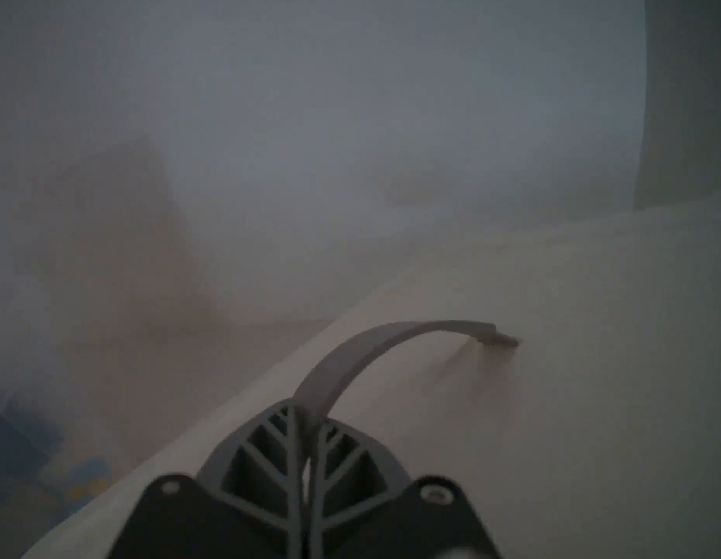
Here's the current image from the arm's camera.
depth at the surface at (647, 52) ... 285 mm
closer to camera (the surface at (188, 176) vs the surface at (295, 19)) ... the surface at (295, 19)
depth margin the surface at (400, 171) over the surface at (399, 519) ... 300 mm
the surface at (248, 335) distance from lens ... 480 mm
